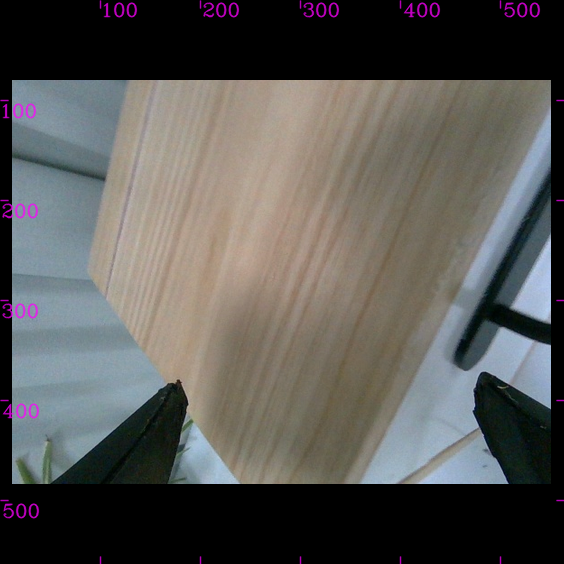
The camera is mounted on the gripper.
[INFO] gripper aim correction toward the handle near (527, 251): Right by 6.6 centimetres and up by 2.7 centimetres.
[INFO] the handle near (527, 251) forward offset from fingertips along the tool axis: 2.7 centimetres.
